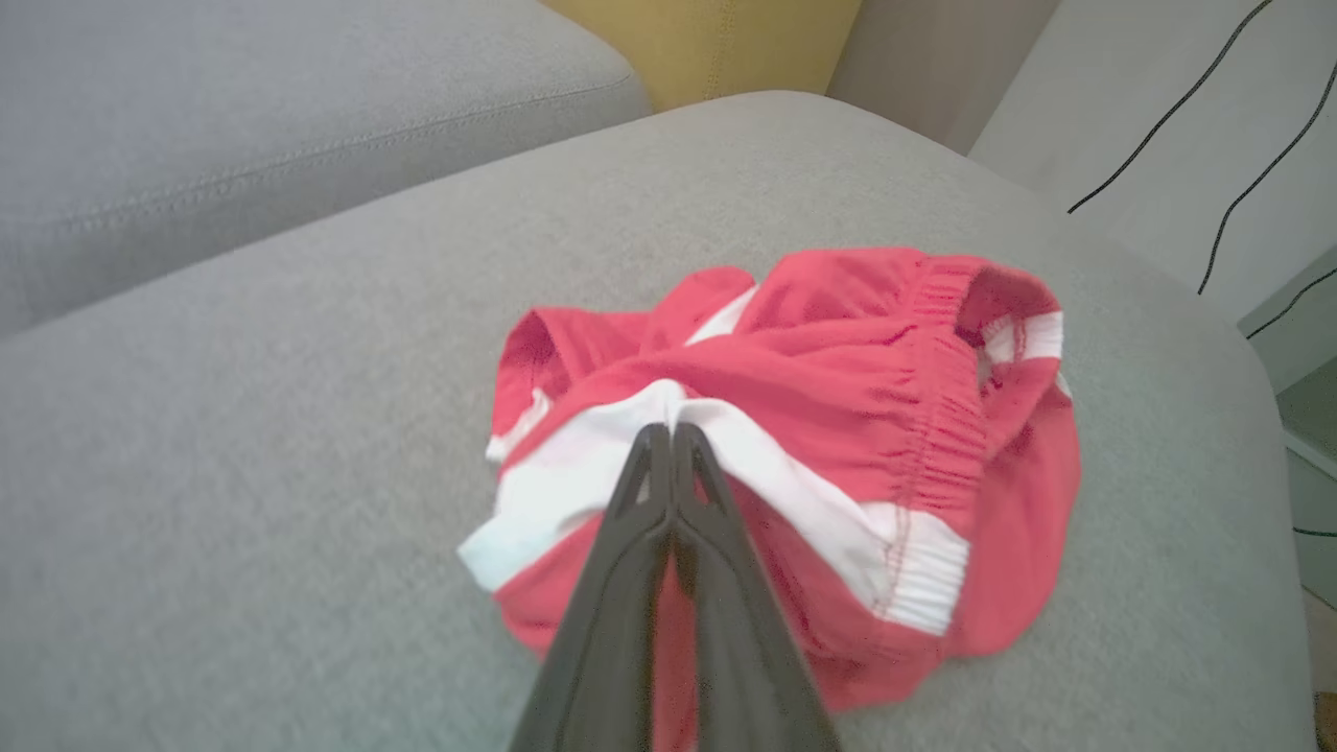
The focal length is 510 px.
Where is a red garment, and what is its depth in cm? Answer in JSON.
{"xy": [857, 361], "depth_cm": 12.0}
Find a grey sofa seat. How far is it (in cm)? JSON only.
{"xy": [248, 476], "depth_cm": 13.6}
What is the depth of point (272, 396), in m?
0.154
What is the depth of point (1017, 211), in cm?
40.6
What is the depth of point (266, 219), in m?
0.325
